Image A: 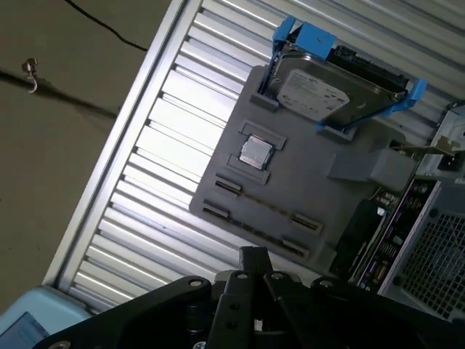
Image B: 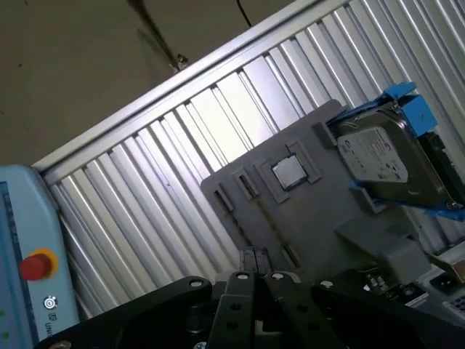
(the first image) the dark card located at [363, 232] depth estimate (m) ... 0.301
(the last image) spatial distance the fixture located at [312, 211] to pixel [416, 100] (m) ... 0.188
